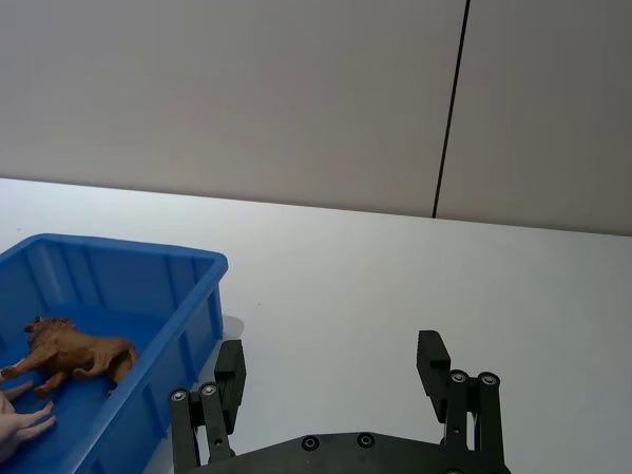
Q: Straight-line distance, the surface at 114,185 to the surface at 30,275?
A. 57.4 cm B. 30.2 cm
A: B
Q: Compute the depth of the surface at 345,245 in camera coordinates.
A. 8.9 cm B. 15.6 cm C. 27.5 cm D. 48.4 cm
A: D
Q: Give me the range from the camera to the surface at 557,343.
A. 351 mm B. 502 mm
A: A
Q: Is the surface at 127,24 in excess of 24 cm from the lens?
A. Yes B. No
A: A
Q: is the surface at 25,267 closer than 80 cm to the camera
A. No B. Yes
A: B
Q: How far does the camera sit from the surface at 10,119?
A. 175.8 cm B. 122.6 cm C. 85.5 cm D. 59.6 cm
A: D
